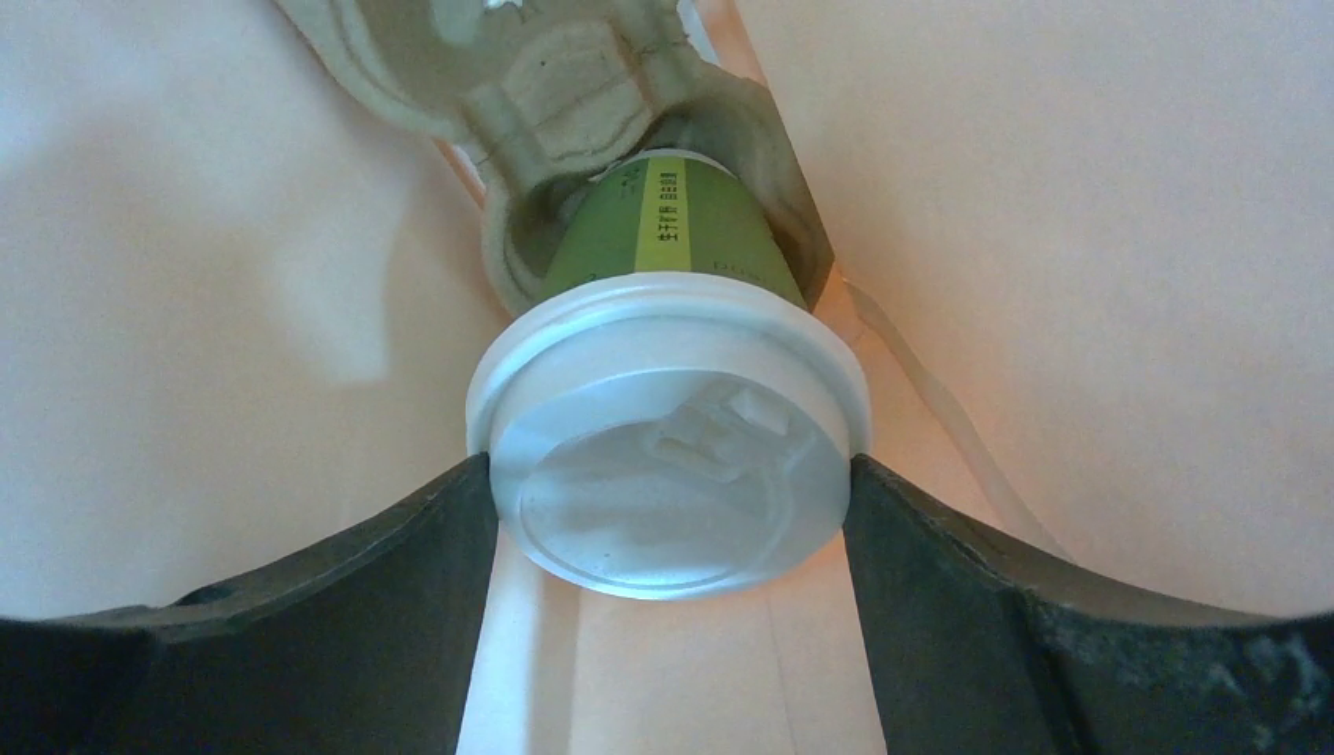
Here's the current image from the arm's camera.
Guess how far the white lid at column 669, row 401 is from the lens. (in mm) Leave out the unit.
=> 126
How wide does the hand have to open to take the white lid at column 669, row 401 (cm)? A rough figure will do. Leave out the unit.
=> 8
